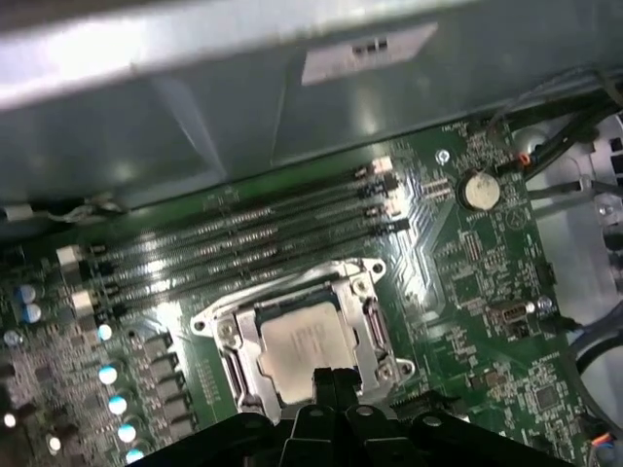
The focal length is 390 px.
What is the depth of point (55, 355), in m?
0.181
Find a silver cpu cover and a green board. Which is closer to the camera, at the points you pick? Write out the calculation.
Silver cpu cover: at (277, 330), depth ≈ 18.7 cm
Green board: at (463, 262), depth ≈ 20.9 cm
Depths: 18.7 < 20.9
Closer: silver cpu cover
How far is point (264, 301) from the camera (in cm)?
19.1
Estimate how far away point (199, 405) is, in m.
0.190
